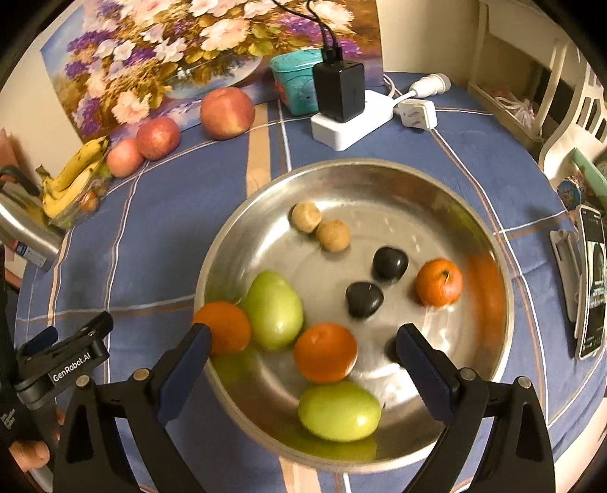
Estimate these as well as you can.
Input: Work out how far the steel bowl @ 379,178 is from the point at 376,165. Give it in centimetres. Digits only.
Output: 1.1
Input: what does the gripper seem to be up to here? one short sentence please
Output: it seems to be picking up or sorting fruit in a round bowl.
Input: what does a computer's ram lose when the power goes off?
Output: the data stored in it
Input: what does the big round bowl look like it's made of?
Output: shiny metal, probably stainless steel
Input: Estimate the distance from the camera to the steel bowl @ 379,178. Give it in centimetres. Digits only.
Output: 18.5
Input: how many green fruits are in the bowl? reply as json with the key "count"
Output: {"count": 2}
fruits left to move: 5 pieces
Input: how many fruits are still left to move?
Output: 5 pieces
Input: how far away is the point at 376,165 from the camera in this shot
Give it in centimetres. Digits only.
Output: 18.0
